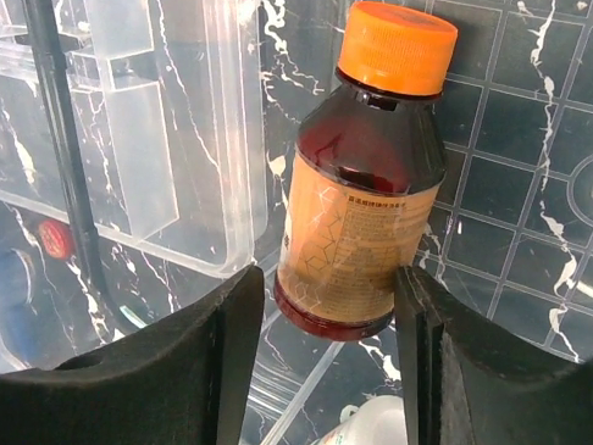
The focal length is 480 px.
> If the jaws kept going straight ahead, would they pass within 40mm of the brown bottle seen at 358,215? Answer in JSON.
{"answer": true}
